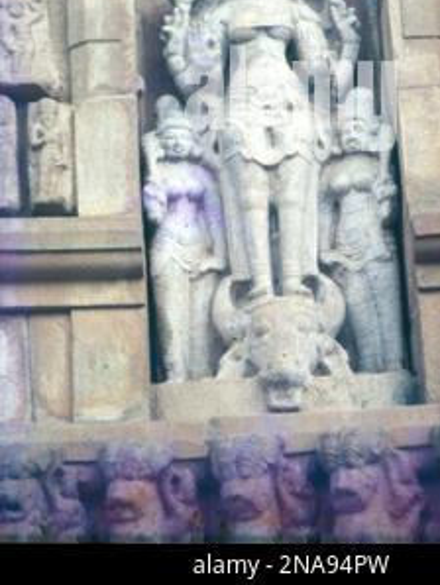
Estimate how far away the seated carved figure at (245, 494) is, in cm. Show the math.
Endpoints: (245, 435), (248, 541)
True size ≈ 36.9 cm
Size in pixels = √((248 - 245)² + (541 - 435)²) = 106 px
Focal length ≈ 3220 px
Depth = focal length × true size / size in pixels = 3220 × 36.9 / 106 = 1120.9 cm
